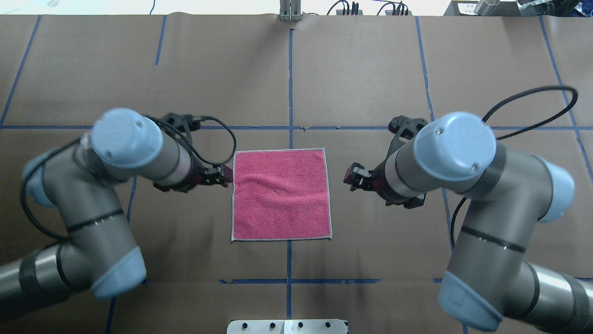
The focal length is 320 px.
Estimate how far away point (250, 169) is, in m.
0.852
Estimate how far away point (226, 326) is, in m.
0.712
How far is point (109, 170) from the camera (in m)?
0.442
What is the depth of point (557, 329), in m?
0.398
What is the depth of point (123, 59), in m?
0.976
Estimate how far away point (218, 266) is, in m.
0.766
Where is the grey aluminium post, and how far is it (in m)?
(290, 10), 0.989 m
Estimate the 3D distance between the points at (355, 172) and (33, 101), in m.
0.942
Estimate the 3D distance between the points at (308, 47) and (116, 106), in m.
0.587
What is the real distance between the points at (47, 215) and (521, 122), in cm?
127.4
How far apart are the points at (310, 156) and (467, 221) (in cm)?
49.7
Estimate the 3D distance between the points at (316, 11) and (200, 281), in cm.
98.2
